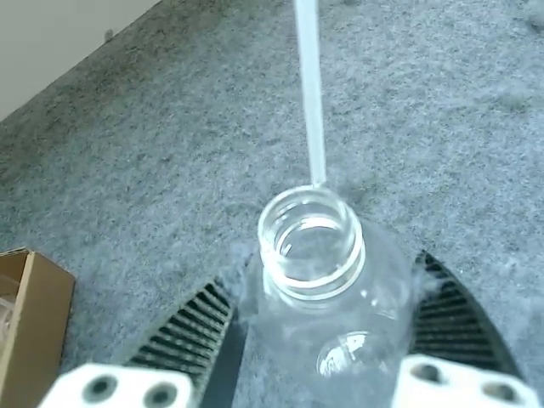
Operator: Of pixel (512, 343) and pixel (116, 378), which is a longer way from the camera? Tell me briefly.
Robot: Probably pixel (512, 343).
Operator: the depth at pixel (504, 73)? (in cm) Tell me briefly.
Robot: 27.7 cm.
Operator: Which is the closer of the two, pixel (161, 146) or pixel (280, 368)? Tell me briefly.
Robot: Should be pixel (280, 368).
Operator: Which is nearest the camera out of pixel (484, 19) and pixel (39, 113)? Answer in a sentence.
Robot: Pixel (484, 19) is nearer the lens.
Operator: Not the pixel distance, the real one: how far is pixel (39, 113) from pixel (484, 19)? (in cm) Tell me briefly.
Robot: Around 41.8 cm, point to point.
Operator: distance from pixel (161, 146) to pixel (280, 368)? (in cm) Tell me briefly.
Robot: Around 20.3 cm, point to point.
